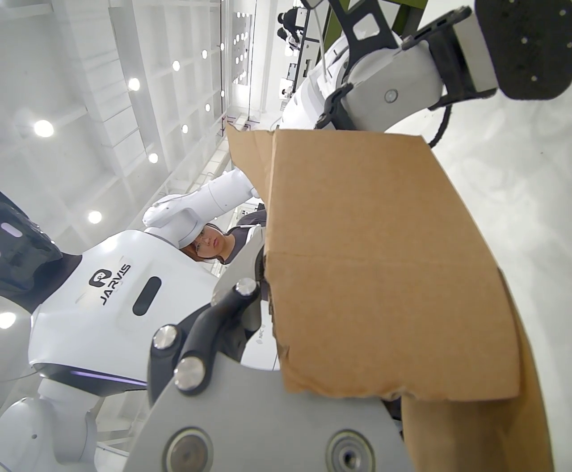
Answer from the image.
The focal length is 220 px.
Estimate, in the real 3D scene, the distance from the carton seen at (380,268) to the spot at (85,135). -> The real-world distance between the carton seen at (380,268) and the spot at (85,135) is approximately 5.34 meters.
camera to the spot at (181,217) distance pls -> In camera coordinates, the spot at (181,217) has a depth of 0.53 meters.
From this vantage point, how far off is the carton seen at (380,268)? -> The carton seen at (380,268) sits 0.07 meters from the camera.
